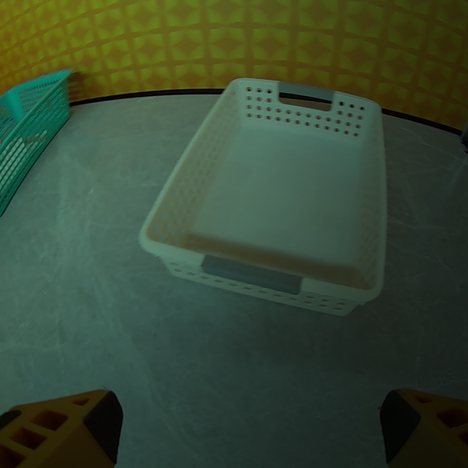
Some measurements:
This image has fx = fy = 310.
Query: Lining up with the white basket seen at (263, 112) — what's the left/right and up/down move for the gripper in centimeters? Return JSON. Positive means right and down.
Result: {"right_cm": 2.6, "down_cm": -7.7}
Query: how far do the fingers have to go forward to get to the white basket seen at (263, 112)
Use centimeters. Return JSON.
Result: {"estimate_cm": 40.9}
